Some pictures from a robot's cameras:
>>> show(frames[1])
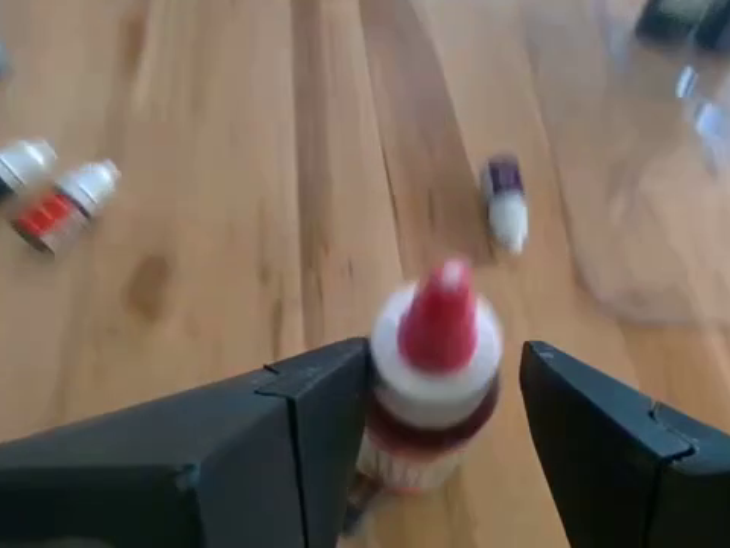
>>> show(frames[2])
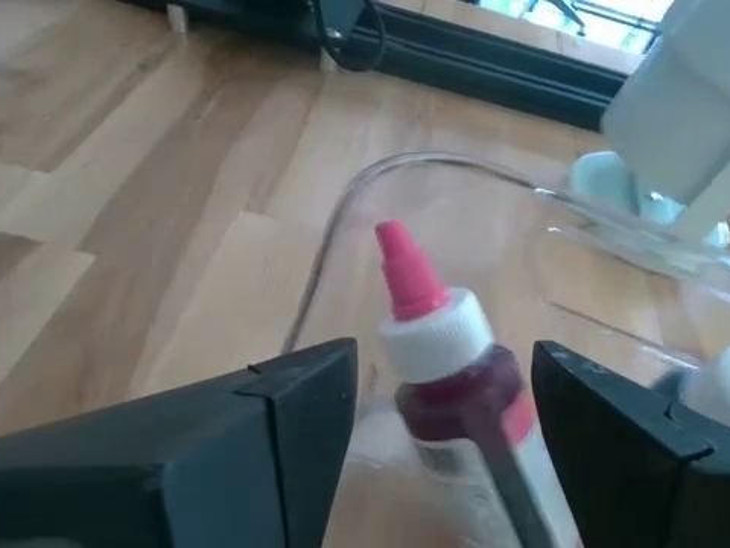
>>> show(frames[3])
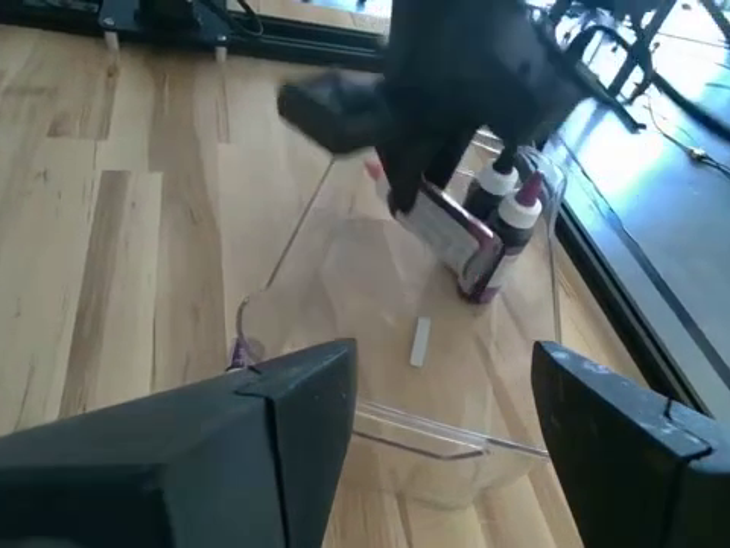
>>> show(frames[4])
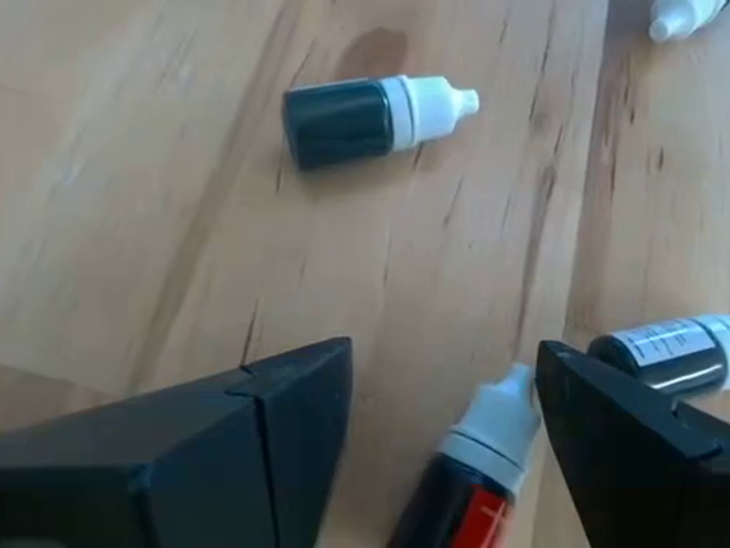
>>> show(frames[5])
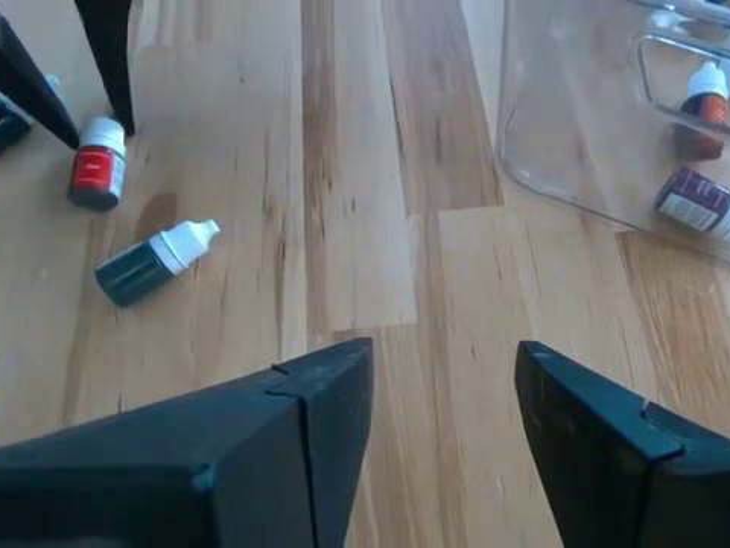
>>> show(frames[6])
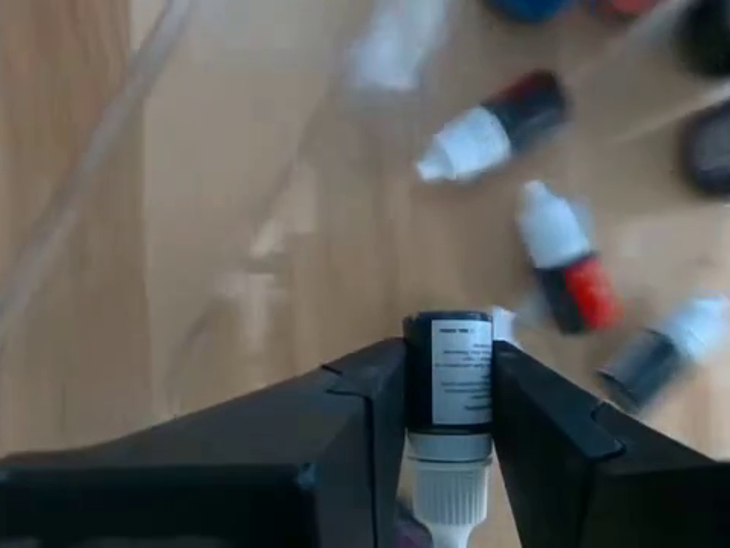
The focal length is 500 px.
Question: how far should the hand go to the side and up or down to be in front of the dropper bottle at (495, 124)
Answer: Lining the jaws up with the dropper bottle at (495, 124) requires a translation of 0.017 m right and 0.046 m up.

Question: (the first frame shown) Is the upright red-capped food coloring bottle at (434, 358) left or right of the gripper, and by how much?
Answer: The left/right displacement of the upright red-capped food coloring bottle at (434, 358) relative to the tool tip is 0.005 m left.

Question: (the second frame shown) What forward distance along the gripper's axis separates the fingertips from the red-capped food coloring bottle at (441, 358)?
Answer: The remaining forward travel before the fingers are even with the red-capped food coloring bottle at (441, 358) is 0.007 m.

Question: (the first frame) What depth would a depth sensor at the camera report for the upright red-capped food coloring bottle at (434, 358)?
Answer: The distance between the lens and the upright red-capped food coloring bottle at (434, 358) is 0.092 m.

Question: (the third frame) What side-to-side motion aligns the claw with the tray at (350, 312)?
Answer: The horizontal offset in the image from the tool tip to the tray at (350, 312) is 0.051 m left.

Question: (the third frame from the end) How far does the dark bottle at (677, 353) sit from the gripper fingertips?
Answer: Distance from the fingertips to the dark bottle at (677, 353): 0.048 m.

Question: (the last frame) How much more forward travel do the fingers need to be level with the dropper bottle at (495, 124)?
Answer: The gripper's remaining advance to be level with the dropper bottle at (495, 124) is 0.062 m.

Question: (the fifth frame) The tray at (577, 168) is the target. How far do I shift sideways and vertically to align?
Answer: The planar move that aligns the end effector with the tray at (577, 168) is 0.067 m right and 0.023 m up.

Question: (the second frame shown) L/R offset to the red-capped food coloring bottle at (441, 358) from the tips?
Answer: The lateral offset of the red-capped food coloring bottle at (441, 358) from the gripper fingertips is 0.002 m left.

